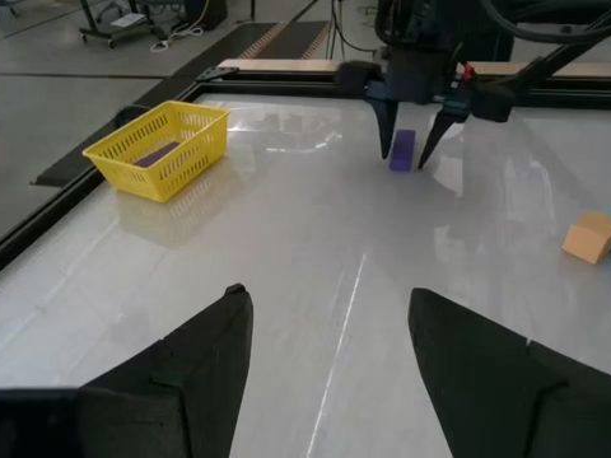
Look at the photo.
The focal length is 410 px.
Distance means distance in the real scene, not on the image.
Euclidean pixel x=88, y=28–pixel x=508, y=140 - 4976 mm
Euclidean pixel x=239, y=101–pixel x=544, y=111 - 452 mm
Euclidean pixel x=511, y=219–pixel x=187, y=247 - 322 mm
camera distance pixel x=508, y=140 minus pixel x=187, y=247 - 102 mm
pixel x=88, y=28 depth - 4286 mm
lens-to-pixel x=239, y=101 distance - 682 mm
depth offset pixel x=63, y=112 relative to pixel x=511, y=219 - 2484 mm
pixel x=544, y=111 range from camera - 568 mm
